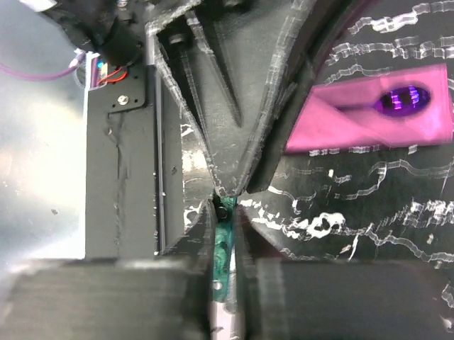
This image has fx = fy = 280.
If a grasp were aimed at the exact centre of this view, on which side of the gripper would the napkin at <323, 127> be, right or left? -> right
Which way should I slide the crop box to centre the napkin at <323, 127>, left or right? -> right
